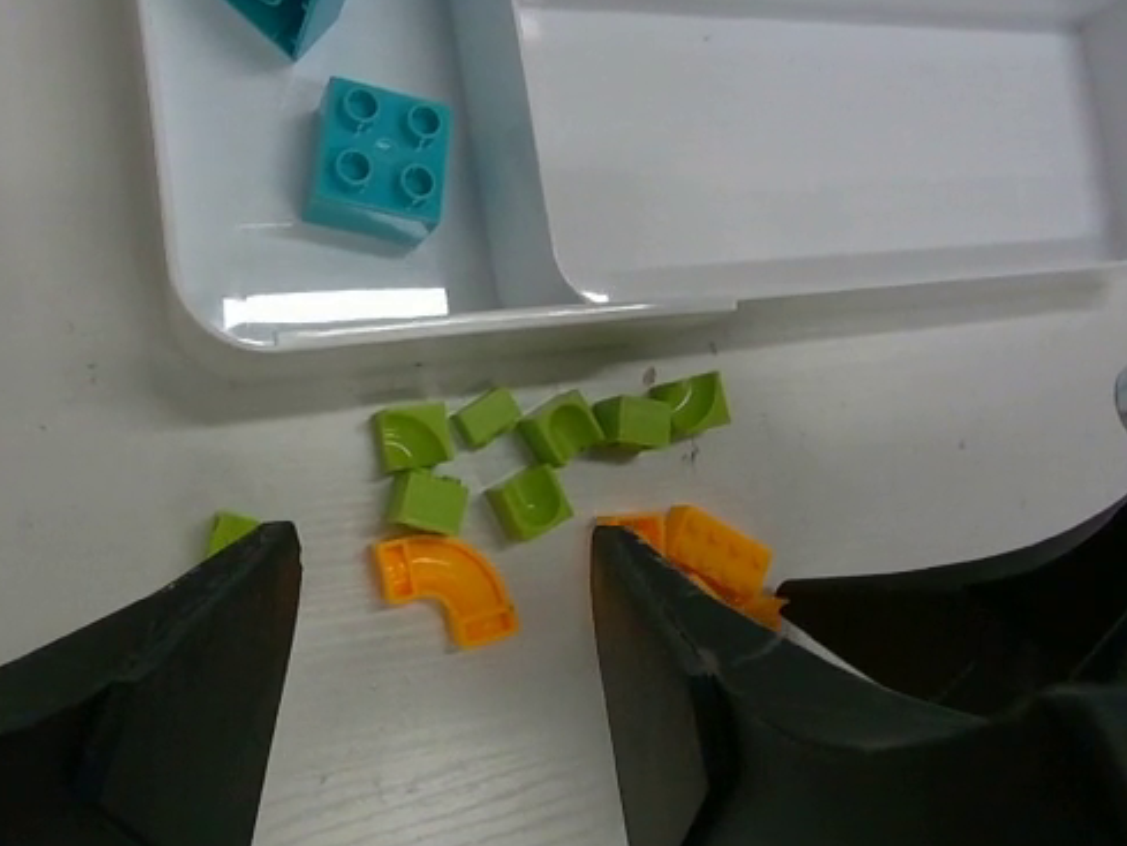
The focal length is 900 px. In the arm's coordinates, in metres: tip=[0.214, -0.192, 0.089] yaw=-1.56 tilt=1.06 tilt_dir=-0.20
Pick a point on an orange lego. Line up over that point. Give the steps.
Orange lego: pixel (443, 570)
Where the gripper would land: (351, 553)
Error right in the image: about 0.023 m
Error up in the image: about -0.005 m
Image right, in the arm's axes = (cos(yaw), sin(yaw)) = (cos(-1.56), sin(-1.56)) = (0.011, -1.000)
Image up, in the arm's axes = (-sin(yaw), cos(yaw)) = (1.000, 0.011)
Move = error right * image right + error up * image up = 0.023 * (0.011, -1.000) + (-0.005) * (1.000, 0.011) = (-0.005, -0.023) m
New position = tip + move = (0.214, -0.192) + (-0.005, -0.023) = (0.209, -0.215) m
Distance to move = sqrt((-0.005)^2 + (-0.023)^2) = 0.024 m
Lined up before moving (within 0.02 m)? 0.024 >= 0.02, so no
